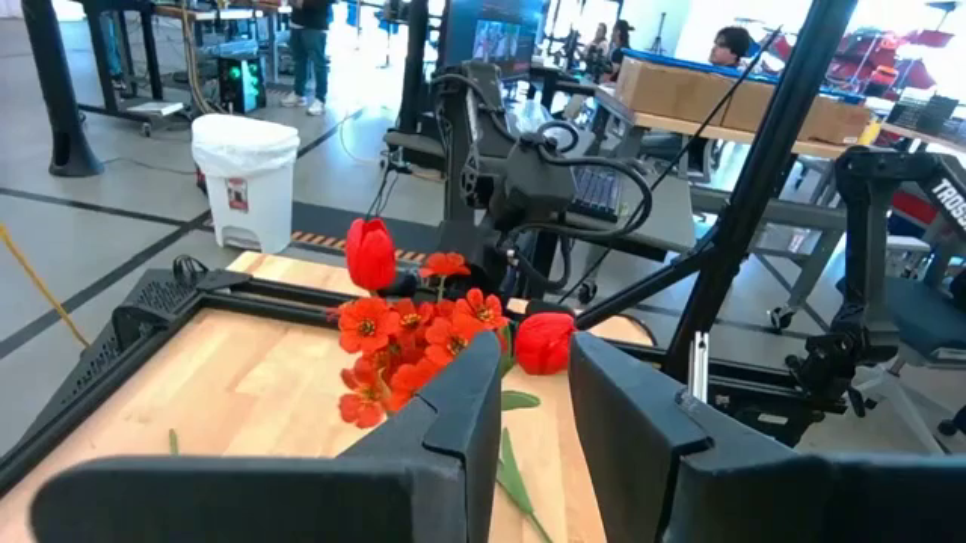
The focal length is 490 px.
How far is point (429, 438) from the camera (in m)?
0.062
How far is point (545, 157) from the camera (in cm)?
41.6
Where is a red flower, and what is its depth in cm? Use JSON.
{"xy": [370, 251], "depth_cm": 30.9}
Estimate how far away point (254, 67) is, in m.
4.281
